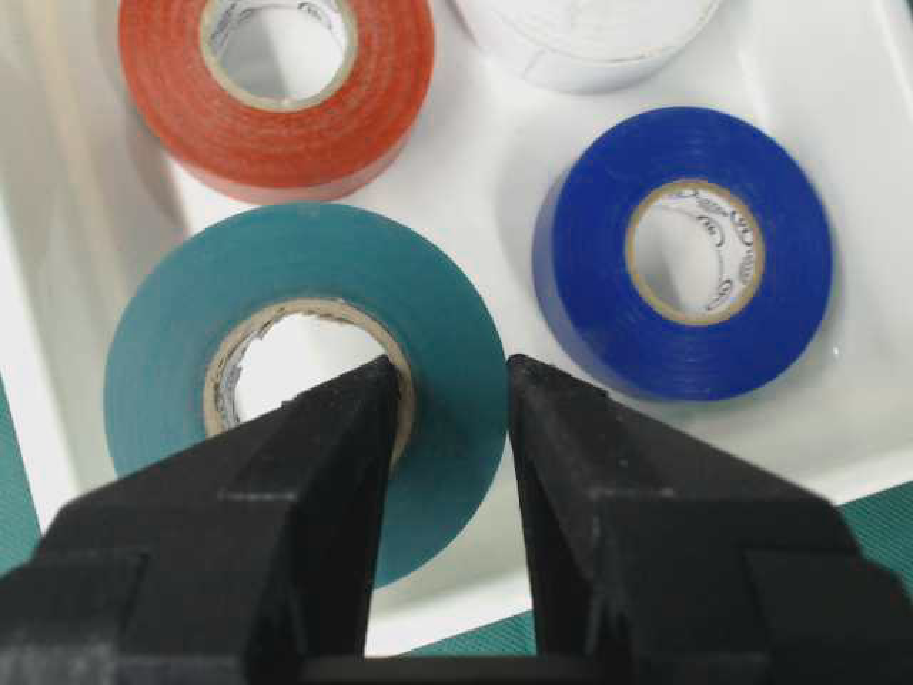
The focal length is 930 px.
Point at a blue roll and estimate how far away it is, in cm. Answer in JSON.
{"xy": [651, 350], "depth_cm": 23.1}
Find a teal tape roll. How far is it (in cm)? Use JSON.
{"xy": [264, 257], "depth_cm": 15.3}
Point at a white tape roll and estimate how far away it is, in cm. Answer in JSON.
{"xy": [575, 46], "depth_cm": 23.8}
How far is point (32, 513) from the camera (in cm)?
8.7
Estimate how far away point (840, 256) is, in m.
0.251
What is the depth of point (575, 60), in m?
0.239
